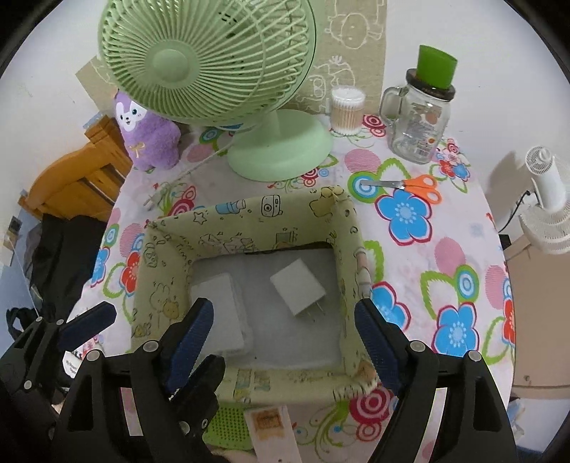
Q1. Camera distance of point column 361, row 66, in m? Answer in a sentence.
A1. The distance from the camera to point column 361, row 66 is 0.266 m.

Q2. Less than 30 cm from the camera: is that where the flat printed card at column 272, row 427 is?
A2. Yes.

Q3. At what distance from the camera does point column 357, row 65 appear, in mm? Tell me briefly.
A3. Point column 357, row 65 is at a depth of 267 mm.

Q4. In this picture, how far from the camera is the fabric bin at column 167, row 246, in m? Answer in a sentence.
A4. The distance from the camera to the fabric bin at column 167, row 246 is 0.211 m.

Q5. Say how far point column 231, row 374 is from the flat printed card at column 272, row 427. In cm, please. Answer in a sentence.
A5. The estimated distance from the flat printed card at column 272, row 427 to point column 231, row 374 is 7.8 cm.

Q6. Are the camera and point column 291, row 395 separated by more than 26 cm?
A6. No.

